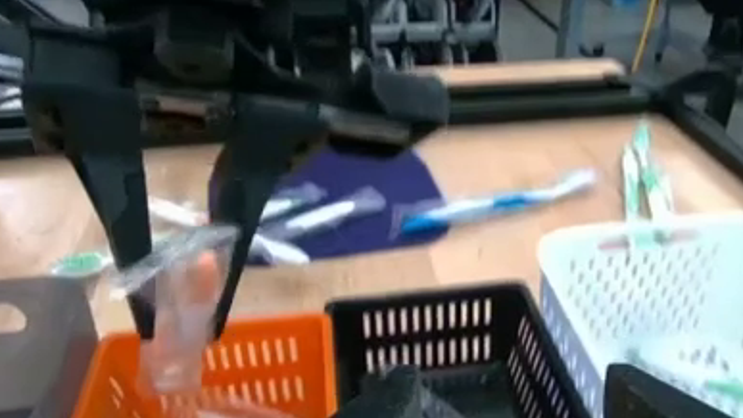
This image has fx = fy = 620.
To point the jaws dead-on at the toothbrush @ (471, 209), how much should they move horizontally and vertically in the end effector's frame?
5 millimetres right; 66 millimetres down
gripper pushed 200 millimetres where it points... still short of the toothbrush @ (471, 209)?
yes
